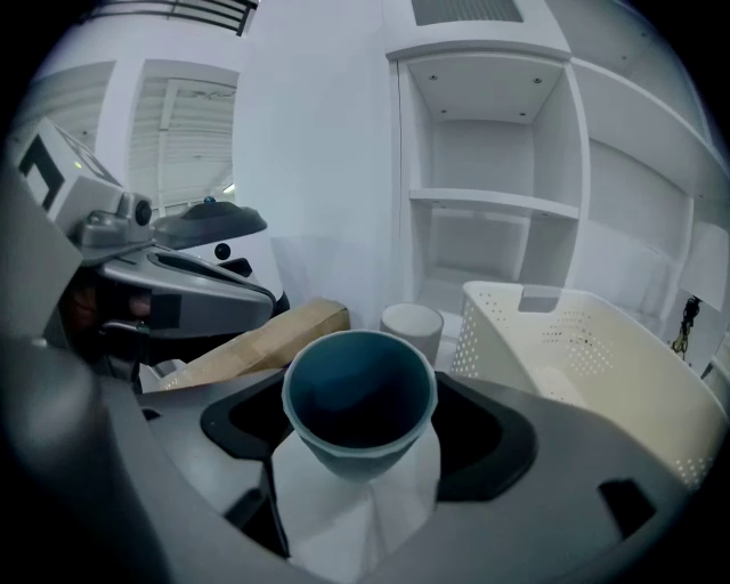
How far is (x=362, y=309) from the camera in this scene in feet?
2.40

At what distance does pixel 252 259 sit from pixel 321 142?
0.52 m

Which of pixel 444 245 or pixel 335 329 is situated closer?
pixel 444 245

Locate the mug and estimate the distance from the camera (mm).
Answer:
(410, 326), 201 mm

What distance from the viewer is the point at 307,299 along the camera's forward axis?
3.008 feet

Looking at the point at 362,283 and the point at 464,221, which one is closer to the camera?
the point at 464,221

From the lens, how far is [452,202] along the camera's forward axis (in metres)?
0.26

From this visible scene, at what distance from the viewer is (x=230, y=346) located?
39.4cm

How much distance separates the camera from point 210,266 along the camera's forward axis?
0.334 feet

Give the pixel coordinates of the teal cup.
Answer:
(358, 392)

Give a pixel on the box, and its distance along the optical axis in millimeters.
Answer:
(264, 341), 428 millimeters

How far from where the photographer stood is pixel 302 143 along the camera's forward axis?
0.58m

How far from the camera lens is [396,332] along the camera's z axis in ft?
0.63

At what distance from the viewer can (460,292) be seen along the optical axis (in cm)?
45.9

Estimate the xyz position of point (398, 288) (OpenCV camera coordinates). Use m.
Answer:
(0.060, -0.003, 0.313)

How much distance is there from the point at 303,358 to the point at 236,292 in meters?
0.06

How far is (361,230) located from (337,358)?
568 mm

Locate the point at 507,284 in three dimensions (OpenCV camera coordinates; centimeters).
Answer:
(17.3, -0.6, 17.8)

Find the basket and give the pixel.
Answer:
(570, 354)

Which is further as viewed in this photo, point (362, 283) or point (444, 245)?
point (362, 283)

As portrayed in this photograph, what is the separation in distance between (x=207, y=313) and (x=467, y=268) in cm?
53.8
